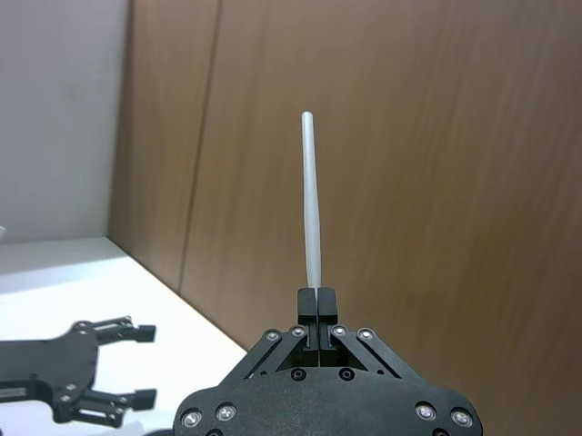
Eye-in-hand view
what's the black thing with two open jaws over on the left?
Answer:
it looks like another robot gripper.
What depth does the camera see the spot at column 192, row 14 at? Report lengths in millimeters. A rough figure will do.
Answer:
636 millimeters.
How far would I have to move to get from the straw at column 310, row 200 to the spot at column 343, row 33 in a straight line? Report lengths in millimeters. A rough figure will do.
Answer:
345 millimeters.
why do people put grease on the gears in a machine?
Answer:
it cuts down friction and wear so the gears run smoothly and last longer.
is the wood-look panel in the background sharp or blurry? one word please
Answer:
blurry
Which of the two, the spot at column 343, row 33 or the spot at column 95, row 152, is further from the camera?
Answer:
The spot at column 95, row 152.
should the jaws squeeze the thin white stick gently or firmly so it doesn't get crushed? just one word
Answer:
gently
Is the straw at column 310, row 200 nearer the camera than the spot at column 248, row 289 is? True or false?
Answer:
True.
